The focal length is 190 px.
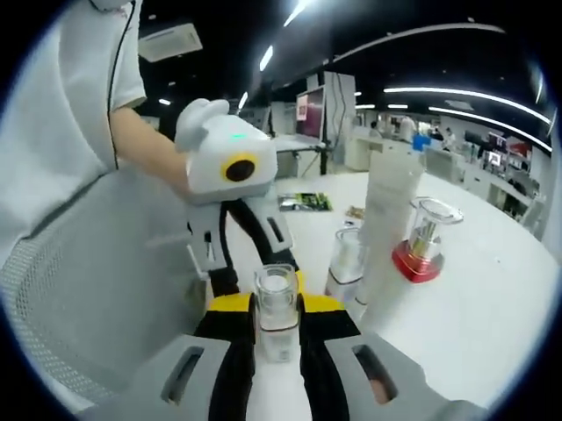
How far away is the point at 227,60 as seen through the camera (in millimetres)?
2803

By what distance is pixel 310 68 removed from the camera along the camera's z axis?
533 millimetres

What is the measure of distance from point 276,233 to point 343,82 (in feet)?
16.27

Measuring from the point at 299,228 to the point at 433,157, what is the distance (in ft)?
6.31

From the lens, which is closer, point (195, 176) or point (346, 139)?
point (195, 176)

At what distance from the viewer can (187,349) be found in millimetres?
48

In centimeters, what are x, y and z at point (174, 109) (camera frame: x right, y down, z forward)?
(-46.0, -45.5, 64.3)

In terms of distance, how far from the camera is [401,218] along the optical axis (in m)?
0.12

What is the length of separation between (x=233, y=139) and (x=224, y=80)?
4903mm

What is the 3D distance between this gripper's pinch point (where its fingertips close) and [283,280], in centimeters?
2.0

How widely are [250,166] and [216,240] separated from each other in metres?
0.07

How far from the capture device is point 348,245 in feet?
0.47

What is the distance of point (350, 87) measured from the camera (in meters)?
3.65

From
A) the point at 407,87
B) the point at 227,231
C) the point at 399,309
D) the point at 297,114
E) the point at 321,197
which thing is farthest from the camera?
the point at 407,87

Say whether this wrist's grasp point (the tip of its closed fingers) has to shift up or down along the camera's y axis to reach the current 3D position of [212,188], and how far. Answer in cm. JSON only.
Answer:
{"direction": "up", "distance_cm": 7.3}

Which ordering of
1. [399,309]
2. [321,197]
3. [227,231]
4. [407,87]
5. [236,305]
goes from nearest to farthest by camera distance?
[236,305] → [399,309] → [227,231] → [321,197] → [407,87]

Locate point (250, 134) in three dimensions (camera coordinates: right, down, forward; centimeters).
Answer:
(-2.0, -5.6, 12.7)

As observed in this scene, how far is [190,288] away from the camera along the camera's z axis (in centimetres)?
26.9

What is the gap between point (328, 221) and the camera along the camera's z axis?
1.365 ft

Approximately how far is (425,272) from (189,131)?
19.6cm

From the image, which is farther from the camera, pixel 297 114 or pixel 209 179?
pixel 297 114

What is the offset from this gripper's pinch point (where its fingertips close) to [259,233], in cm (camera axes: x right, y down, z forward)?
(-2.8, -3.5, 4.3)

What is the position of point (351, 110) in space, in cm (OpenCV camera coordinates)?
(182.4, -248.9, 387.0)

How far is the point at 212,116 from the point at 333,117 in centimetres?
64.7

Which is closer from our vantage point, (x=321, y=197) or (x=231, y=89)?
(x=321, y=197)

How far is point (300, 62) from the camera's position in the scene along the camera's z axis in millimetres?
586

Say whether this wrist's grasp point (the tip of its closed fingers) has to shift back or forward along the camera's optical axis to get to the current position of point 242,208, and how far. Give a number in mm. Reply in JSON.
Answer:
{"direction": "forward", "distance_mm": 47}
